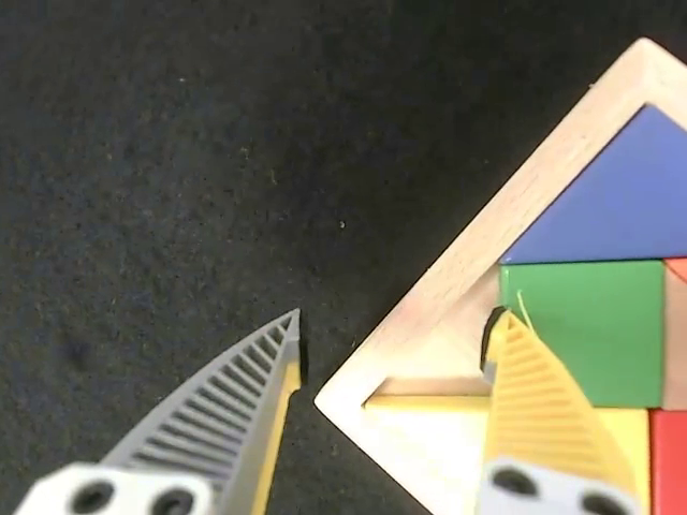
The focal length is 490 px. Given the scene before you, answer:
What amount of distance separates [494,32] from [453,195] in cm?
4.1

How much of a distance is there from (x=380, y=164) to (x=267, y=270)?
4.4 centimetres

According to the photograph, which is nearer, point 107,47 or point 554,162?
point 554,162

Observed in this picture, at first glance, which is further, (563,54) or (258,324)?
(258,324)

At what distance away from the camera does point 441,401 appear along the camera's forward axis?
136 mm

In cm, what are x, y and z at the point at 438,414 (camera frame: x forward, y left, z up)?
(13.4, -2.9, -4.5)

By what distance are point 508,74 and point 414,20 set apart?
0.090 ft

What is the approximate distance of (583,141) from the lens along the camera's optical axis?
0.387 ft

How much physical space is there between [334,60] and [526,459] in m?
0.104

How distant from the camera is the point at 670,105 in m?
0.113

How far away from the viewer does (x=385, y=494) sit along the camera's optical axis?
0.468ft

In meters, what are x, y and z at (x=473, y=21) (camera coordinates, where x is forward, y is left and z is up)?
(0.122, -0.035, 0.057)

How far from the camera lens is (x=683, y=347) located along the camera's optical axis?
0.385ft

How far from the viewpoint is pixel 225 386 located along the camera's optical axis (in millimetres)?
97

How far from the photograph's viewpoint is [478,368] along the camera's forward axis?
13.4 centimetres

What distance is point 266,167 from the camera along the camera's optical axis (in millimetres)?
139

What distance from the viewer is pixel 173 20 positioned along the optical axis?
0.139 metres

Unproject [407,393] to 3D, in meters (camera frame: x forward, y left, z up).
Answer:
(0.139, -0.021, -0.040)

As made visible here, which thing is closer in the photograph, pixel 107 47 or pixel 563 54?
pixel 563 54

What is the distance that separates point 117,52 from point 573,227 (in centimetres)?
13.5

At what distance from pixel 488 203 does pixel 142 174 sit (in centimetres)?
10.0

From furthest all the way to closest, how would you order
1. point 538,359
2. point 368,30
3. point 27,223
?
point 27,223 > point 368,30 > point 538,359

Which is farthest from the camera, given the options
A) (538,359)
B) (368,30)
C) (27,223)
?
(27,223)
